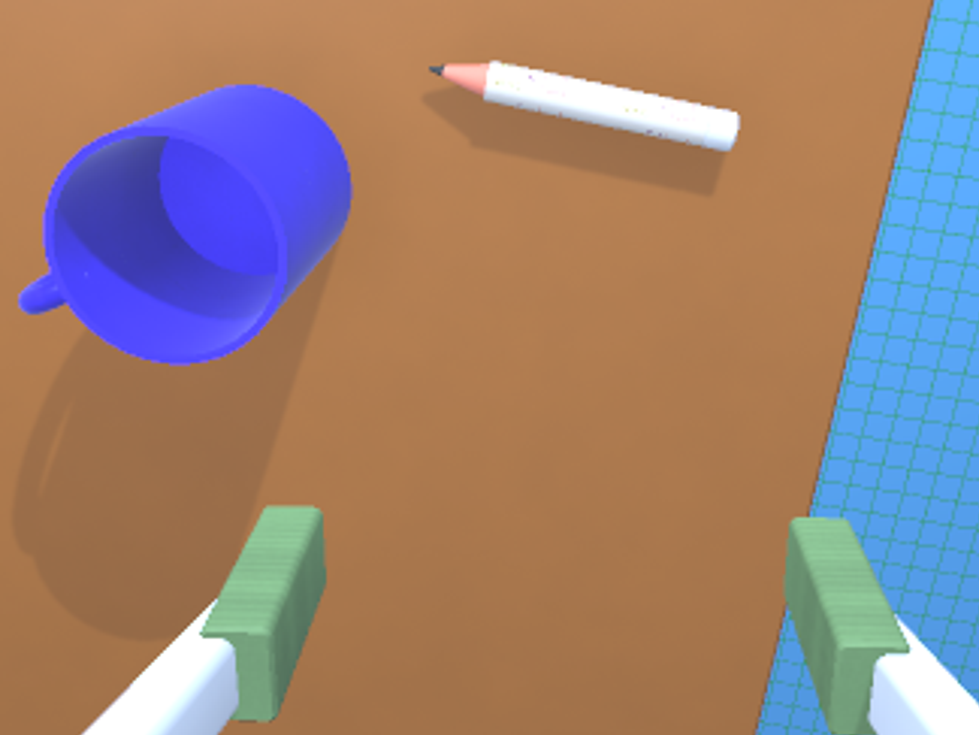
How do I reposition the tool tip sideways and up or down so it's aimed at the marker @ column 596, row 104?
right: 1.4 centimetres, then up: 1.8 centimetres
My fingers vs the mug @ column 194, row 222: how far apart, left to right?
left: 15.2 centimetres
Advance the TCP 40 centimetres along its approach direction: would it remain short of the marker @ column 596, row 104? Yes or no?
no
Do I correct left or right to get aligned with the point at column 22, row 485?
left
